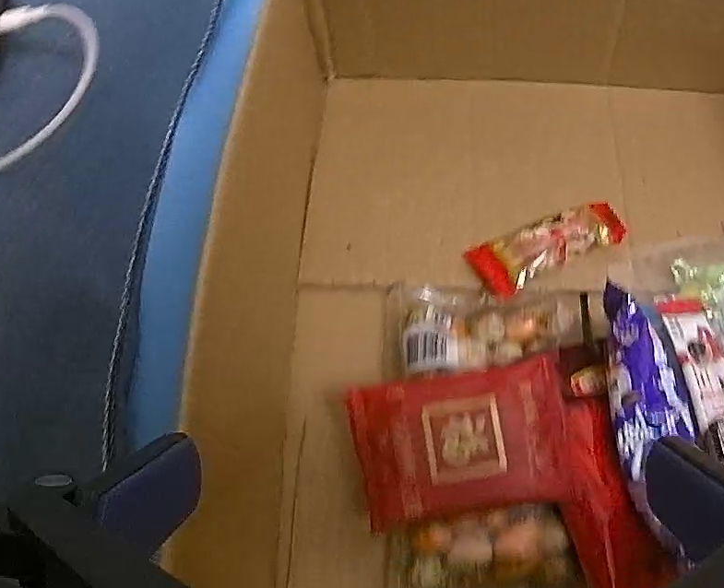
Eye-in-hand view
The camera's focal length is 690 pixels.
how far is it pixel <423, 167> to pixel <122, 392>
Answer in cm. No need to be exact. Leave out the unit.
19
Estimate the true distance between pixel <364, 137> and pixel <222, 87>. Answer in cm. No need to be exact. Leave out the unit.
11
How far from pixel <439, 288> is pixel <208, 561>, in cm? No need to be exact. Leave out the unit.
17
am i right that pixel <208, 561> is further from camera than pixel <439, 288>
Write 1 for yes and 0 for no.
0
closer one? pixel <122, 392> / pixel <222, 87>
pixel <122, 392>
